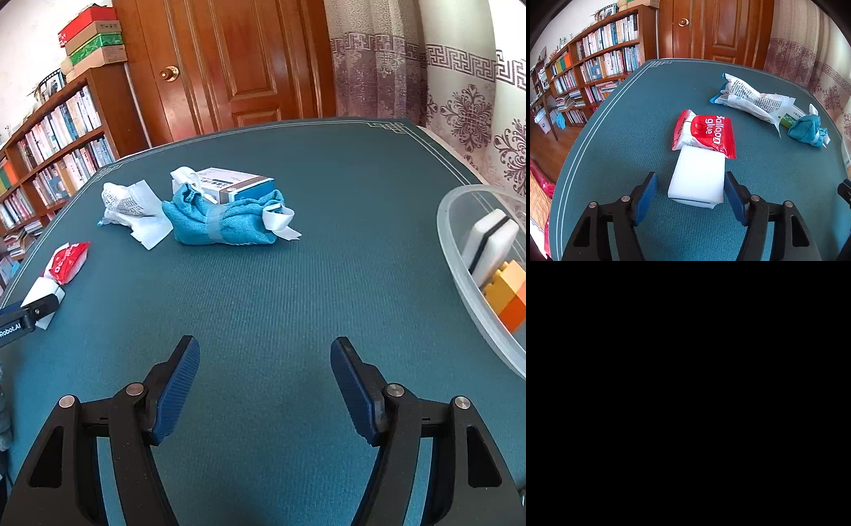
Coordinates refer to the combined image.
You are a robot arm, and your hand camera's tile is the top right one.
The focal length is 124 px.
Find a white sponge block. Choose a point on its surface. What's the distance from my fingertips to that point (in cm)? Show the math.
Where the fingertips would meet: at (691, 173), depth ~ 13.1 cm
White sponge block: at (698, 172), depth ~ 10.5 cm
Forward = object depth - fingertip depth = 10.5 - 13.1 = -2.6 cm
Right of the fingertips ~ 0.7 cm
Down from the fingertips ~ -0.7 cm
Total distance = sqrt(forward**2 + right**2 + down**2) = sqrt((-2.6)**2 + 0.7**2 + (-0.7)**2) = 2.8 cm
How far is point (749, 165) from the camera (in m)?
0.141
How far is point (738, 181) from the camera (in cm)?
12.8
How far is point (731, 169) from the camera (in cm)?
13.8
